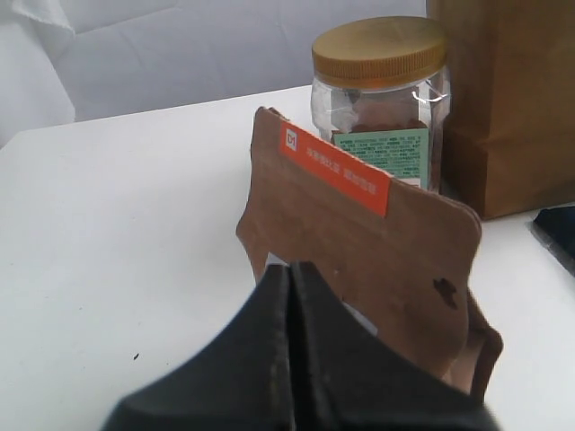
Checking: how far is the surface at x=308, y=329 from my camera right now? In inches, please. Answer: approximately 3.2 inches
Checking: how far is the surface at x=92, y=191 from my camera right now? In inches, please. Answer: approximately 20.2 inches
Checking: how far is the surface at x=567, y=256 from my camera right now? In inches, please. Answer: approximately 12.6 inches
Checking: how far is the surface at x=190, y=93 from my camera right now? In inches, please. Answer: approximately 33.6 inches
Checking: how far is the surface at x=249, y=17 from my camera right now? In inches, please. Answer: approximately 30.4 inches
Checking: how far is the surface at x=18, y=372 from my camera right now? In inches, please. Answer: approximately 12.9 inches
